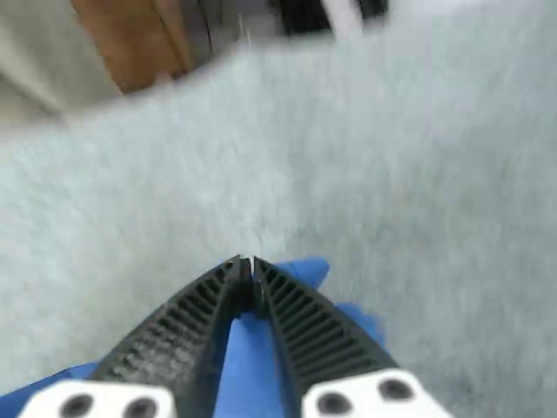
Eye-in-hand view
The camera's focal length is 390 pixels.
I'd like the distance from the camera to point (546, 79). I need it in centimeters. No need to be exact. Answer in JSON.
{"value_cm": 29}
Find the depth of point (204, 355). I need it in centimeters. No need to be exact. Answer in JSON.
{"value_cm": 9}
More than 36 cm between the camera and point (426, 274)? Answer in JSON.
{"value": false}
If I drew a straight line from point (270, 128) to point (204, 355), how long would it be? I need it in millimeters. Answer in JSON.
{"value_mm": 256}
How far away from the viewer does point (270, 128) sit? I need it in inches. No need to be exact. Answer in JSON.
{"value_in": 13}
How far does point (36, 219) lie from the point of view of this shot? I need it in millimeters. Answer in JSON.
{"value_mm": 352}
